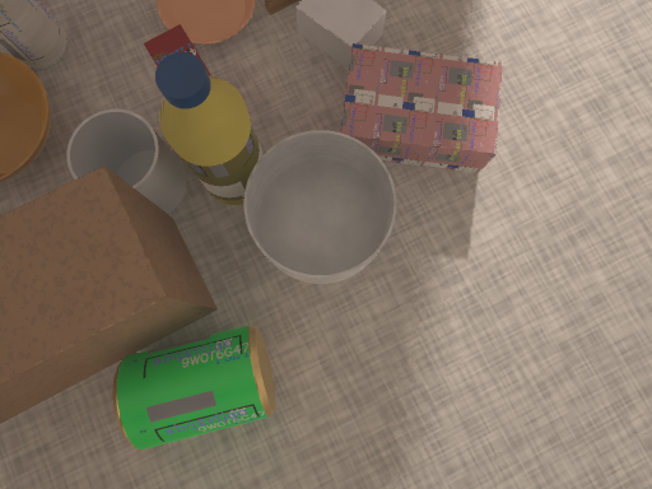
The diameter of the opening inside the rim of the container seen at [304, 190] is 118 mm.
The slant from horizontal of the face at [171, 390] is 4 deg.
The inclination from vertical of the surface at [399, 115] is 90 deg.
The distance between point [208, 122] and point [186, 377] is 183 mm.
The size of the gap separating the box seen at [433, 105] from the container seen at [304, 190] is 5 mm.
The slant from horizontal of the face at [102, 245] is 0 deg.
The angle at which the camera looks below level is 79 deg.
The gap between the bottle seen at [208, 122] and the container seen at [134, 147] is 15 mm.
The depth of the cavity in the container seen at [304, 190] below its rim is 60 mm.
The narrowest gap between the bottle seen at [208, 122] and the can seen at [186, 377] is 114 mm.
